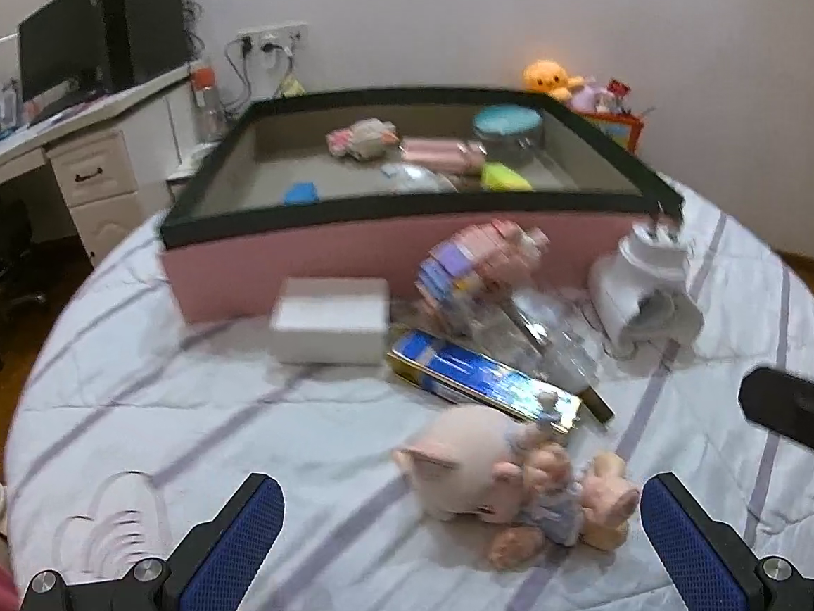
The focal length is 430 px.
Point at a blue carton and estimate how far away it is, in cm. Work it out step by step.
Location: (483, 382)
Edges: (391, 347), (575, 423)
Span in pixels = √((575 − 391)² + (423 − 347)²) = 199 px
Real span ≈ 8.1 cm
Distance from the camera = focal length × real span ÷ span in pixels = 430 × 8.1 ÷ 199 = 17.5 cm
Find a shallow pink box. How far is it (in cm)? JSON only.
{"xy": [357, 255], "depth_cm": 19.6}
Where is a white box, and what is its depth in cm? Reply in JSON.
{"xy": [332, 319], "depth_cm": 17.9}
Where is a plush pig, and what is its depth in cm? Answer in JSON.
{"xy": [469, 474], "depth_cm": 12.3}
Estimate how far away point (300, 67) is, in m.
1.111
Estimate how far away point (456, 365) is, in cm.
17.5
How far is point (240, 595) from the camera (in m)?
0.077
